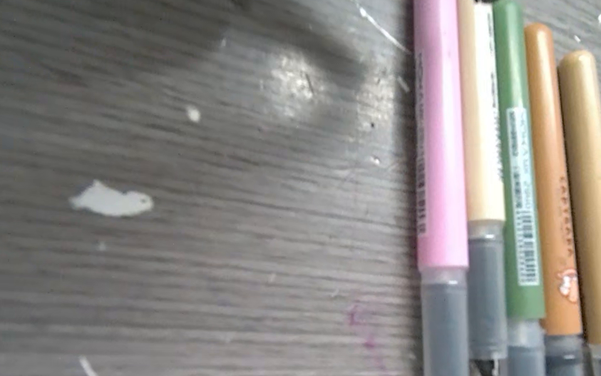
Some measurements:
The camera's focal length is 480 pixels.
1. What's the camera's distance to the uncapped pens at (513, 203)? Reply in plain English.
From where the picture was taken, the uncapped pens at (513, 203) are about 11.5 centimeters away.
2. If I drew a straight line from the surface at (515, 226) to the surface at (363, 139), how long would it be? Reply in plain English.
Taking depth into account, the surface at (515, 226) and the surface at (363, 139) are 4.3 centimeters apart.
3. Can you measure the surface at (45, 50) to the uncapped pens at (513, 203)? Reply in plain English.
Measured in 3D, the distance from the surface at (45, 50) to the uncapped pens at (513, 203) is 10.4 centimeters.
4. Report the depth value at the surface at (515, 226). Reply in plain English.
The surface at (515, 226) has a depth from the camera of 11.4 centimeters.
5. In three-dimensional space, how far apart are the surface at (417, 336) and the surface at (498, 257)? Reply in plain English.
The direct distance between the surface at (417, 336) and the surface at (498, 257) works out to 2.6 centimeters.
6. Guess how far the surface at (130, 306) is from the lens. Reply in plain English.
The picture puts the surface at (130, 306) at a depth of 9.2 centimeters.
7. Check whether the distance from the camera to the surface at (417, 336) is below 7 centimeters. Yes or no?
no
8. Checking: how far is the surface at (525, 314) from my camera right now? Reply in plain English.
The picture puts the surface at (525, 314) at a depth of 10.9 centimeters.
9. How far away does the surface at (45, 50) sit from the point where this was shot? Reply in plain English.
Looking through the camera, the surface at (45, 50) is about 9.6 centimeters away.
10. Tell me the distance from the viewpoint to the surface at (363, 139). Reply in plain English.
The surface at (363, 139) lies at roughly 11.5 centimeters from the camera.
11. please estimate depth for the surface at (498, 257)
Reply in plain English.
The z-distance from the camera to the surface at (498, 257) is 11.0 centimeters.
